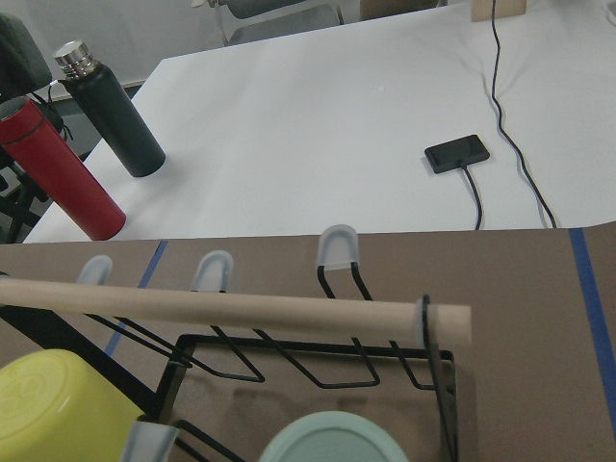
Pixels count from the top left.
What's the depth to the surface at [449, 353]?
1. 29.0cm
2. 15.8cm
1

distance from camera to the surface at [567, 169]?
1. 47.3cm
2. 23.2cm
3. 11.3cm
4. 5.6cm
1

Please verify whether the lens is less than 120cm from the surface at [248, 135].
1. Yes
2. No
1

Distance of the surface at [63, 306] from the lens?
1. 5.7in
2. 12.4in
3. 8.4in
3

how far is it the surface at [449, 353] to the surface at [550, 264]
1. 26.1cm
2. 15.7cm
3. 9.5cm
3

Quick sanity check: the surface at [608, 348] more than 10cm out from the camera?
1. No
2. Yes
2

